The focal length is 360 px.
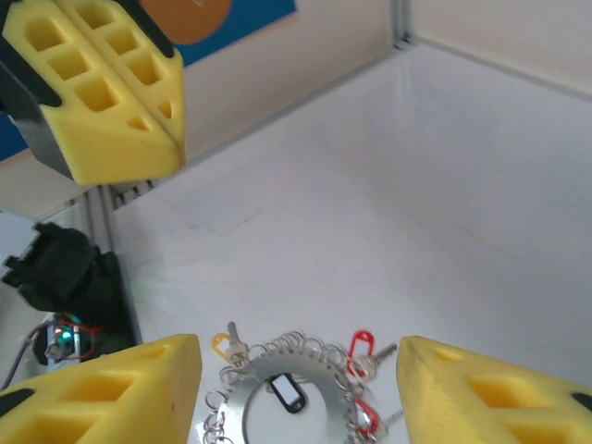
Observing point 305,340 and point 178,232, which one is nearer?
point 305,340

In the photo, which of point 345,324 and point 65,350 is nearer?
point 345,324

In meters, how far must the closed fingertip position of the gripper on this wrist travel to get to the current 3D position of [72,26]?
0.121

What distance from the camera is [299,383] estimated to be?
1.237ft

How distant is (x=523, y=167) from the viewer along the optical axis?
47.9 centimetres

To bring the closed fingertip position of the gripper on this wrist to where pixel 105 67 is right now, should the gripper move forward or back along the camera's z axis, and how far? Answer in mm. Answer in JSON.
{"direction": "forward", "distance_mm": 20}

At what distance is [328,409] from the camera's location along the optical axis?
352 millimetres

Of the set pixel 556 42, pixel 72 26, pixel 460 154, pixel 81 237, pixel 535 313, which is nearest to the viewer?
pixel 72 26

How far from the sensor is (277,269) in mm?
477

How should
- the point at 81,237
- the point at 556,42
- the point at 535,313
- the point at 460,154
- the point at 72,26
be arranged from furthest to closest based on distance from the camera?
1. the point at 556,42
2. the point at 460,154
3. the point at 81,237
4. the point at 535,313
5. the point at 72,26

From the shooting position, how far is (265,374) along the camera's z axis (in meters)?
0.389

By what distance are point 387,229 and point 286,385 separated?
227mm

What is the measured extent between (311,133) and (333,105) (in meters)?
0.086

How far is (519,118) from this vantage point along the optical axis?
0.541m

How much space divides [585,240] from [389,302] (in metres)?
0.224

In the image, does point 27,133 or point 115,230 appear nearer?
point 27,133

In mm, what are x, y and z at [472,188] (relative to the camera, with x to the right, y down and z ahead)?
(236, -45, 480)

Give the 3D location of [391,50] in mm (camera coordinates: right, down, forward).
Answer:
(225, -396, 833)

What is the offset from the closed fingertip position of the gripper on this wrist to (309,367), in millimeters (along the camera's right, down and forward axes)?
(15, 120, 289)

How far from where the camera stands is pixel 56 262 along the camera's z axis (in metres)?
0.407

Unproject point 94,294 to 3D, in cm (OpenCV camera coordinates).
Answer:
(-25.1, 9.2, 45.5)

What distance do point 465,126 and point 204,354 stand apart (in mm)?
498

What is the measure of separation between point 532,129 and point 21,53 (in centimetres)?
59.7

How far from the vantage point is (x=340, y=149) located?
603 millimetres

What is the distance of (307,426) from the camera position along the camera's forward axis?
347 millimetres

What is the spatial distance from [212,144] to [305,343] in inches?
20.90

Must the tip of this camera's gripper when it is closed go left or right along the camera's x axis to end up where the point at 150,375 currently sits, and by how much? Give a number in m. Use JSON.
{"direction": "left", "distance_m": 0.029}
